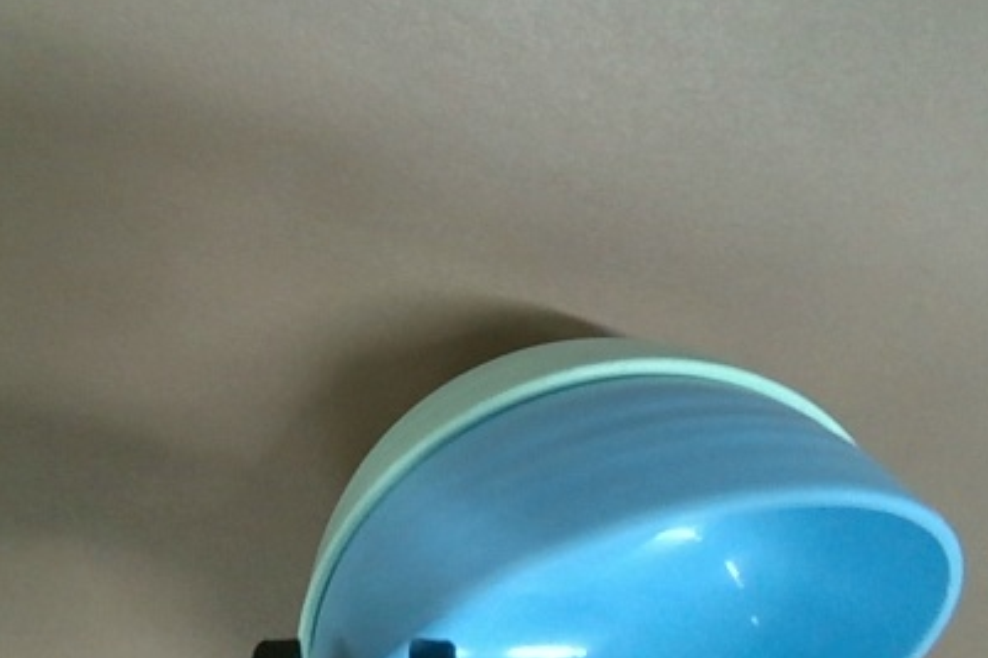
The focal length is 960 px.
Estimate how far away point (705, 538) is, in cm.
24.2
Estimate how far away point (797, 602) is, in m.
0.23
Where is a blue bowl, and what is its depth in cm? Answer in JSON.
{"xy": [673, 577], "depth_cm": 24.6}
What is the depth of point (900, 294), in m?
0.26
